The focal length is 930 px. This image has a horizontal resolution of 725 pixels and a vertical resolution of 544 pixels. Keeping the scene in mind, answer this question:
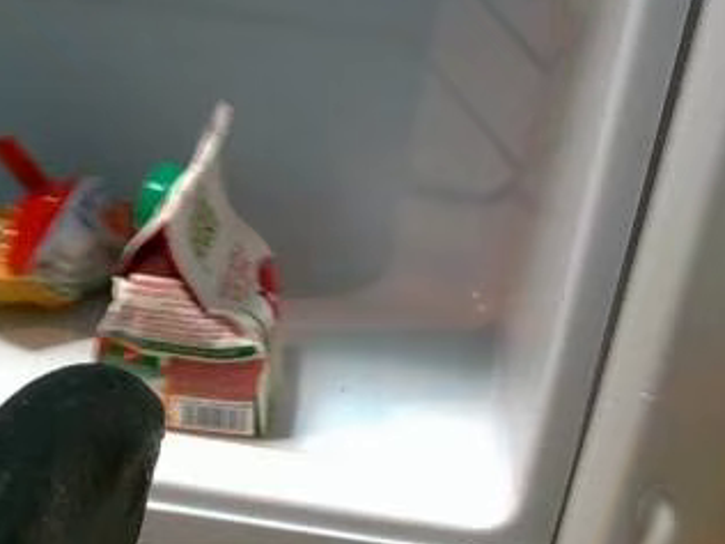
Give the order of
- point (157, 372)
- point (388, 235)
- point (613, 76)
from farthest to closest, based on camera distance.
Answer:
1. point (388, 235)
2. point (157, 372)
3. point (613, 76)

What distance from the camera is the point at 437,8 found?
43.5 centimetres

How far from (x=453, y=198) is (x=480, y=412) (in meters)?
0.134

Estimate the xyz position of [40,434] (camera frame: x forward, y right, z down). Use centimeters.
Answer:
(7.7, -2.7, 1.4)

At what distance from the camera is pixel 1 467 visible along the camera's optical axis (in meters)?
0.072

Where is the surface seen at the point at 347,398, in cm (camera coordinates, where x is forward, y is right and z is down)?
(37.9, -0.6, 5.2)

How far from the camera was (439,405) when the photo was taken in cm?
38.0

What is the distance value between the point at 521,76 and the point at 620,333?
0.303 m

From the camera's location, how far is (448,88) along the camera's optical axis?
1.485 ft

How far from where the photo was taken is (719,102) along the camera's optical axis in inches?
5.21

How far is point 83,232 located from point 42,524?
34.6cm

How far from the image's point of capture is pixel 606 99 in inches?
10.40

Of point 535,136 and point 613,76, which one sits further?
point 535,136

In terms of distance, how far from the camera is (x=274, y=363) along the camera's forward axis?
0.358m

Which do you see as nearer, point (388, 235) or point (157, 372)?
point (157, 372)

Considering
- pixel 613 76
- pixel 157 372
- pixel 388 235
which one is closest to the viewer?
pixel 613 76

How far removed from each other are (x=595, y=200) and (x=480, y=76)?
0.632 ft

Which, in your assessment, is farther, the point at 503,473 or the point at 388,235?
the point at 388,235

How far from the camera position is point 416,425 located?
14.35 inches

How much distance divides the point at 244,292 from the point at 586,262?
132 mm

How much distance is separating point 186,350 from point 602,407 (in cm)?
20.5

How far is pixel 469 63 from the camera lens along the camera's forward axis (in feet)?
1.455

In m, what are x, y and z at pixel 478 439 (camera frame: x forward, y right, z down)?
(0.357, 0.045, 0.066)
